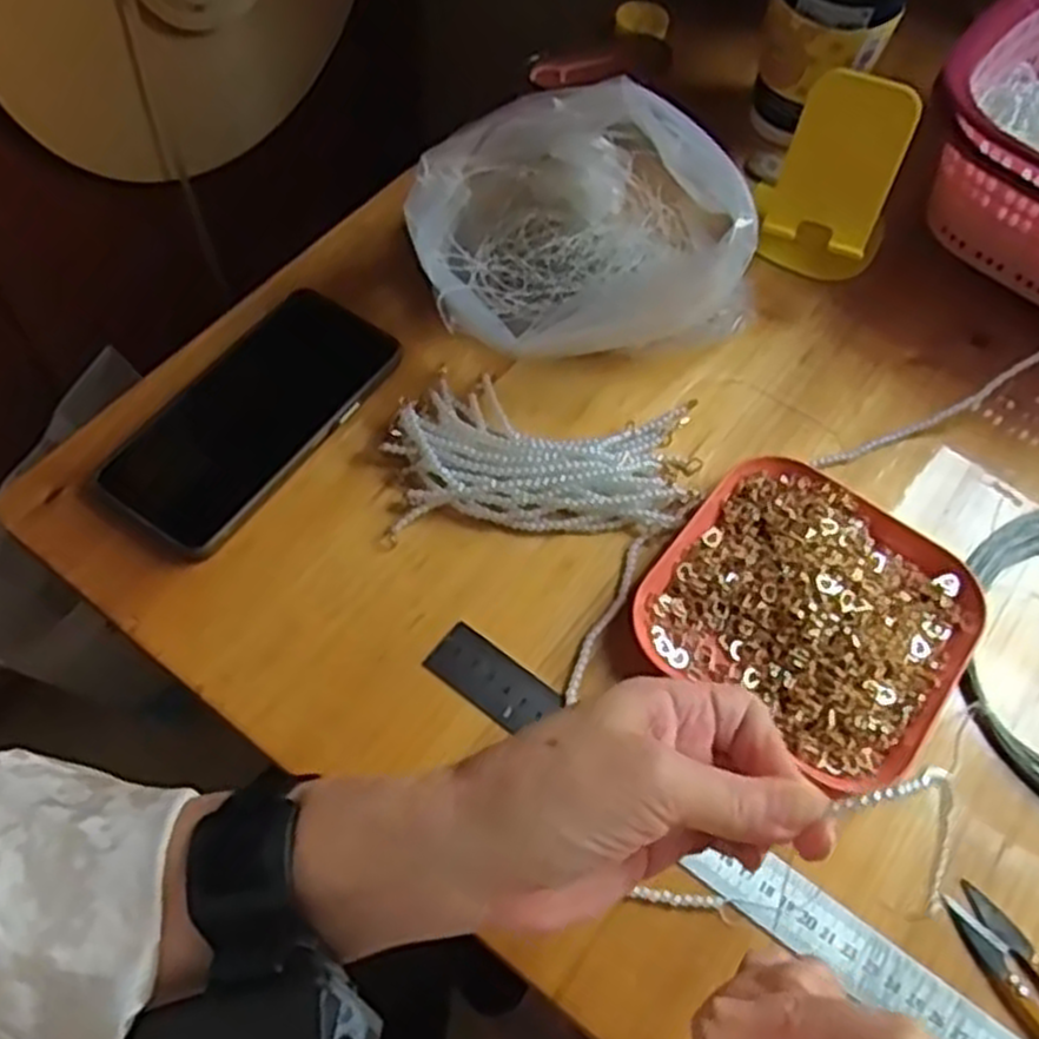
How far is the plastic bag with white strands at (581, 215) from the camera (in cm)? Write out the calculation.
Edges: (403, 211), (755, 211)
Physical size ≈ 18.7 cm
Apparent size = 755 - 403 = 352 px
Focal length ≈ 930 px
Depth = focal length * physical size / apparent size = 930 * 18.7 / 352 = 49.4 cm
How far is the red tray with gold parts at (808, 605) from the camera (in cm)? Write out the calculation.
Edges: (684, 525), (940, 709)
Physical size ≈ 15.4 cm
Apparent size = sqrt((940 - 684)^2 + (709 - 525)^2) = 315 px
Depth = focal length * physical size / apparent size = 930 * 15.4 / 315 = 45.5 cm
